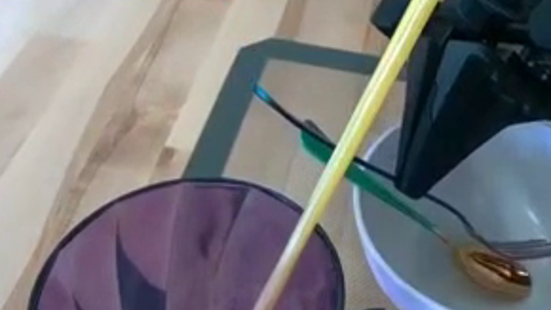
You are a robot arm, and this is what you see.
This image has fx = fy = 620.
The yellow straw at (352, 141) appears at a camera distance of 182 mm.
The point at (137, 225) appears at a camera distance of 258 mm.
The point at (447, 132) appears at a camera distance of 302 mm.
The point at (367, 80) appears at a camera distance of 534 mm.
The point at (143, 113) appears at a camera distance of 516 mm.
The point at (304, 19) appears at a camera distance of 595 mm.
